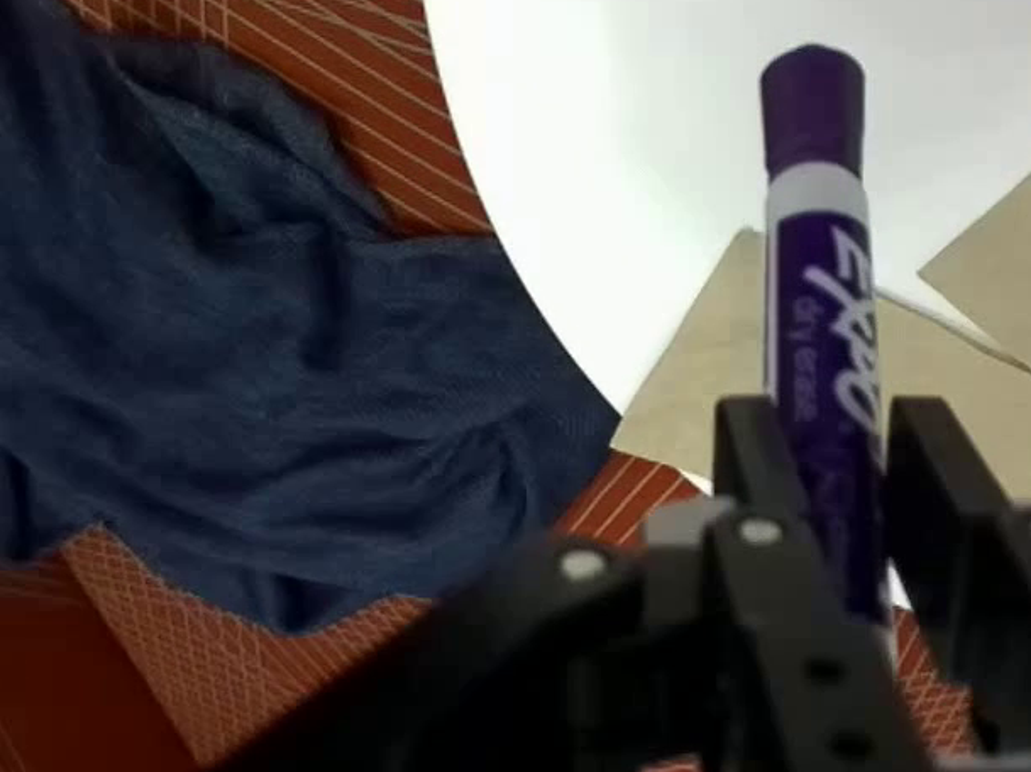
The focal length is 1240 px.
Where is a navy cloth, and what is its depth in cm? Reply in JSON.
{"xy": [33, 215], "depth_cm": 72.1}
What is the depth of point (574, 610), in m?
0.113
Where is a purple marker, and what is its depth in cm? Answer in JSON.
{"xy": [823, 334], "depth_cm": 17.7}
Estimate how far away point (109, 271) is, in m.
0.736
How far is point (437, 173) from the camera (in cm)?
73.7
